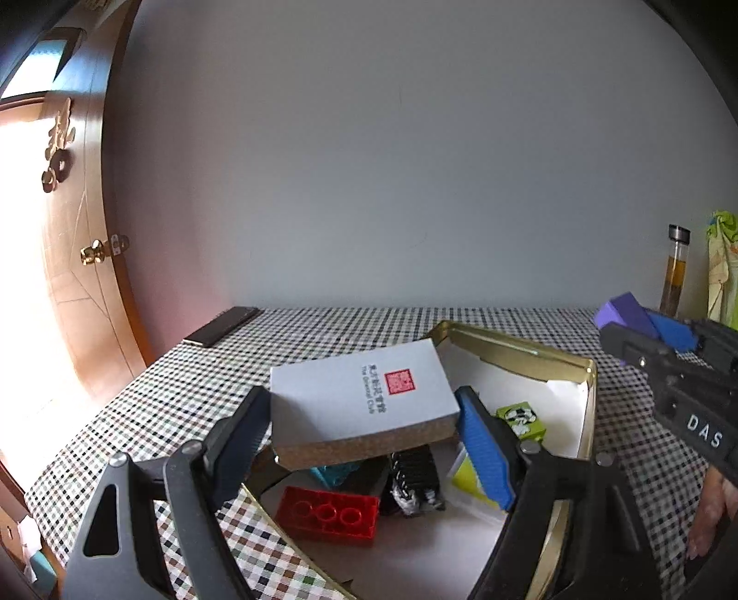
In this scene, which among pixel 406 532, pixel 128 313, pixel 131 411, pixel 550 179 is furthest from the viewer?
pixel 128 313

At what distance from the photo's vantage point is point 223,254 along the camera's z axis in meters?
0.550

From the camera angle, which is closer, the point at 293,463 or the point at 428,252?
the point at 293,463

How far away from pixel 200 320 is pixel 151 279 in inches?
8.30

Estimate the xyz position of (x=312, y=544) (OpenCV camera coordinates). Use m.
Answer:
(-0.031, 0.144, 0.131)

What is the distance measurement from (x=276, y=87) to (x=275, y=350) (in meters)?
0.484

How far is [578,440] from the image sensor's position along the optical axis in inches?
6.85

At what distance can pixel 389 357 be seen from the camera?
117 mm

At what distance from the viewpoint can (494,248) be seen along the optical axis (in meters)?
0.438

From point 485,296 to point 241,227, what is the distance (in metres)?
0.493

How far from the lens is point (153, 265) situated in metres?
0.606

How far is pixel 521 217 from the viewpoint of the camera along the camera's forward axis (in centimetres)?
40.5

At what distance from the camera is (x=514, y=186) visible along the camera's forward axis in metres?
0.387

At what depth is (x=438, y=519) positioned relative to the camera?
0.475 feet

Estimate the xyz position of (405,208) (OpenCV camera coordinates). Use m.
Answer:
(0.074, -0.177, 0.446)

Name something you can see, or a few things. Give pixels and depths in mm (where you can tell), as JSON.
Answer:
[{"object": "small green cube", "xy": [521, 418], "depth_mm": 175}, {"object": "white box", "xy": [365, 397], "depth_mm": 105}, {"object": "gold-rimmed tin tray", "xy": [591, 369], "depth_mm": 206}, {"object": "checked worktop", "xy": [194, 393], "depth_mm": 295}, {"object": "red brick", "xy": [330, 513], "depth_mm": 140}, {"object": "wooden door", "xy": [79, 259]}]

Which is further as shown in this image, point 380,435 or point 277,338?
point 277,338

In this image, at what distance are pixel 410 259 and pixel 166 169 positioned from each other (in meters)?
0.611
